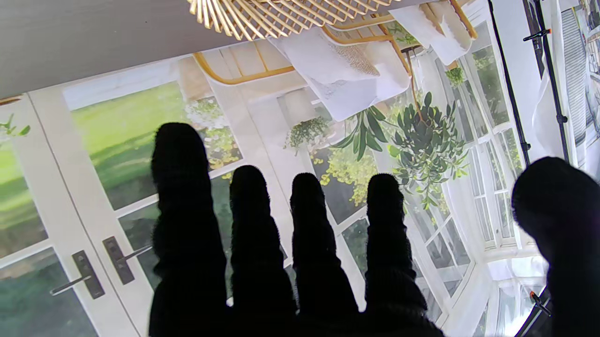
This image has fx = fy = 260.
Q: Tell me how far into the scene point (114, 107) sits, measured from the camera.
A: Point (114, 107) sits about 42 cm away.
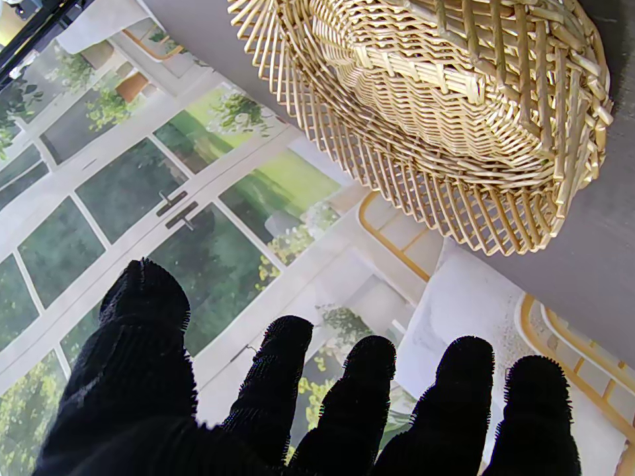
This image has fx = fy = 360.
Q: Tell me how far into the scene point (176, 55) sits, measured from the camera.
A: Point (176, 55) sits about 89 cm away.
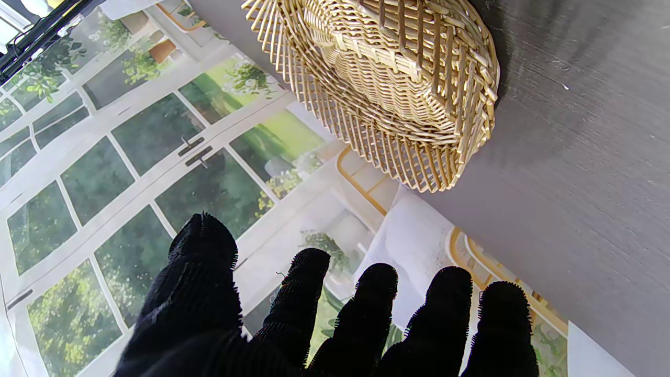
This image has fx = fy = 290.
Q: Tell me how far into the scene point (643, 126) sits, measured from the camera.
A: Point (643, 126) sits about 17 cm away.
